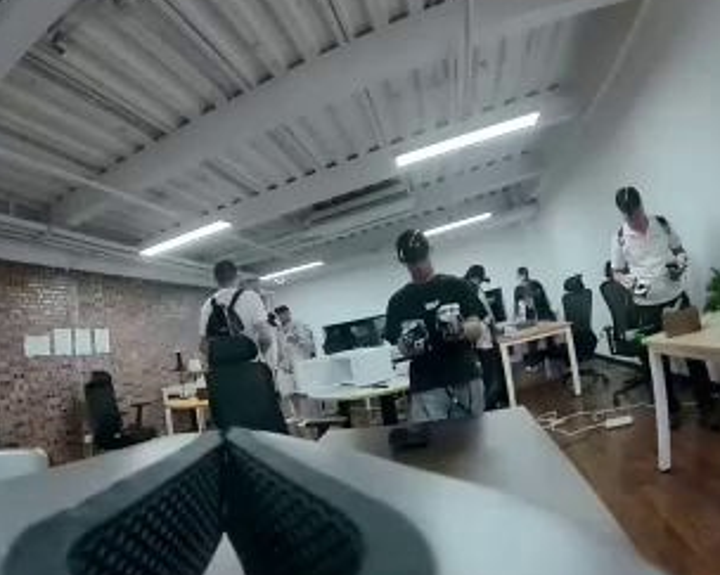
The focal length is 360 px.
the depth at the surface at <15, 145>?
1.79 m
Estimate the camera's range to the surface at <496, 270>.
6.00 m
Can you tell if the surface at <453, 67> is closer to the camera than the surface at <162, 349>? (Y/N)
Y
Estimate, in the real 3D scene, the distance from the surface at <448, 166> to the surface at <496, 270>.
1.97 m
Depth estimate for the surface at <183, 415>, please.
4.51 m
